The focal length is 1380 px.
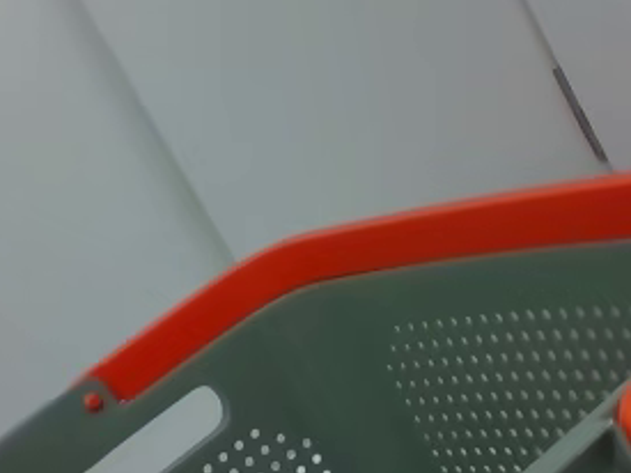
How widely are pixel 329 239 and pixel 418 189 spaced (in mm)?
91

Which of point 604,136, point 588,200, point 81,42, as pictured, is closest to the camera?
point 588,200

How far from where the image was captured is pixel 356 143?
73.5cm

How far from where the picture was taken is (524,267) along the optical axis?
557mm

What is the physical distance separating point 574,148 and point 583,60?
0.161ft

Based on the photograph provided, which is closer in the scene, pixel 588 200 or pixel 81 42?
pixel 588 200

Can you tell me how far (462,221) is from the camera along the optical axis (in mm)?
575

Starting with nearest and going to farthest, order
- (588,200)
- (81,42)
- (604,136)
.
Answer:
(588,200)
(604,136)
(81,42)

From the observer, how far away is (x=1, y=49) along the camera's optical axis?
2.860ft

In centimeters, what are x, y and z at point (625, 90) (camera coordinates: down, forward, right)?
(-5.9, 56.3, 12.4)

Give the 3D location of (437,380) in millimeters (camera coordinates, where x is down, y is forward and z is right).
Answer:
(65, 630, 55)

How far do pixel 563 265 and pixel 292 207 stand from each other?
1.021ft

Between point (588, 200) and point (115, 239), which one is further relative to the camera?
point (115, 239)

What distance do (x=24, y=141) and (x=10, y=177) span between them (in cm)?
2.5

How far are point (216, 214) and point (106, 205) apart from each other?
73 millimetres

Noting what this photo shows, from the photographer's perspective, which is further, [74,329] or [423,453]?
[74,329]

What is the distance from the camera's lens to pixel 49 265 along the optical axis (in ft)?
2.931

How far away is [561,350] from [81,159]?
0.434 m

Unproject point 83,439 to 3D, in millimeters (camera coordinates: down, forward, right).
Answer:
(92, 630, -105)

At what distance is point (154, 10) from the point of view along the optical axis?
2.672 feet

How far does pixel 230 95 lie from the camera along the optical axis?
0.806m

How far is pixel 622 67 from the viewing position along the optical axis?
557 mm

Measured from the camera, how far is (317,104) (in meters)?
0.742
